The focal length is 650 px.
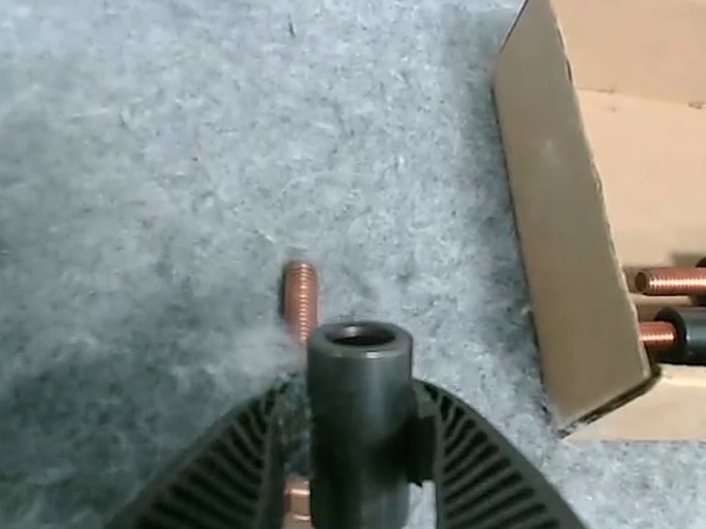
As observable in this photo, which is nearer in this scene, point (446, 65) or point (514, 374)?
point (514, 374)

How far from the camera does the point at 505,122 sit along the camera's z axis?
0.23 metres

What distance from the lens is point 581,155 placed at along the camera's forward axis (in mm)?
179

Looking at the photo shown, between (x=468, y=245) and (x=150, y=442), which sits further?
(x=468, y=245)

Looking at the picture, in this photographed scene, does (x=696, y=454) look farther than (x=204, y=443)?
Yes

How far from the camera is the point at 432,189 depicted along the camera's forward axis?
22.0cm

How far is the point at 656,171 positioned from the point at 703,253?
3.7 centimetres

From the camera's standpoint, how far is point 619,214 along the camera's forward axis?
9.01 inches

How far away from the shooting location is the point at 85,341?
0.17m

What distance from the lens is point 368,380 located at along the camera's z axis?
10.9cm

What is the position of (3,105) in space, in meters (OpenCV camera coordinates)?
(-0.105, -0.048, 0.204)

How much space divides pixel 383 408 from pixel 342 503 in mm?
19

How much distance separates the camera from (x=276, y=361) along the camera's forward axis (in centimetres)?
17.8

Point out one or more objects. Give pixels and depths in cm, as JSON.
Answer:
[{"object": "sleeve", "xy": [358, 357], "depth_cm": 10.9}, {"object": "spare bolt", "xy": [299, 296], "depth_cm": 18.5}, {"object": "box", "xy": [551, 213], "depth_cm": 19.3}]

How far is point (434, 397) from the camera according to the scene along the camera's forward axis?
0.12 m

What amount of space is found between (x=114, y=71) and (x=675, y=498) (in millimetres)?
217

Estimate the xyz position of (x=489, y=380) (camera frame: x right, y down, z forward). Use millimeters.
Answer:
(40, 34, 187)

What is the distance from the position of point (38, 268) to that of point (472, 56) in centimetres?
17.6
